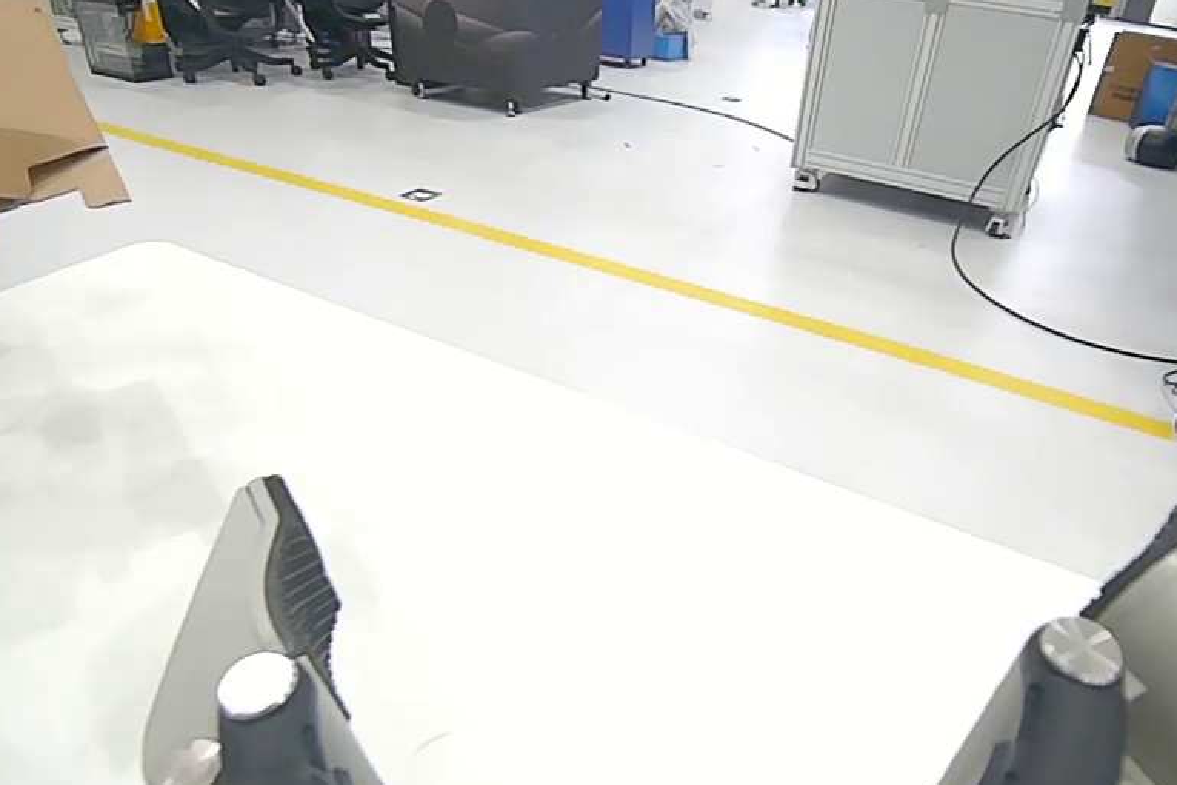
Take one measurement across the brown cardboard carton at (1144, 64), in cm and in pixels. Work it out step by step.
Physical size ≈ 59.1 cm
Edges: (1126, 120), (1155, 34)
Apparent size = sqrt((1155 - 1126)^2 + (120 - 34)^2) = 91 px
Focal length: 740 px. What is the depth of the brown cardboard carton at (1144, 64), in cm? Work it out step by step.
Depth = focal length * physical size / apparent size = 740 * 59.1 / 91 = 480.6 cm
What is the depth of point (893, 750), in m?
0.372
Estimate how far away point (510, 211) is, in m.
2.520
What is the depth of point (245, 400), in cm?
56.1
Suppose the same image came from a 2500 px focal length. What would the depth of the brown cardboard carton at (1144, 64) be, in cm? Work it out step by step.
Depth = focal length * physical size / apparent size = 2500 * 59.1 / 91 = 1623.6 cm
